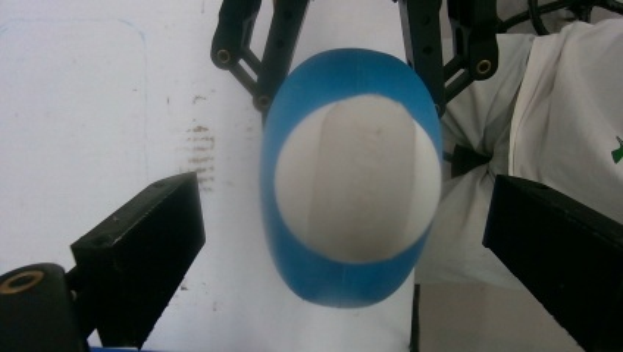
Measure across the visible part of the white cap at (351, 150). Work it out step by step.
Real span ~ 7.5 cm
Edges: (351, 49), (351, 307)
Apparent span = 307 - 49 = 258 px
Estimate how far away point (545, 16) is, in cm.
86.8
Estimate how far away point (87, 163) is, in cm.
35.6
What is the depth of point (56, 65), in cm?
35.1
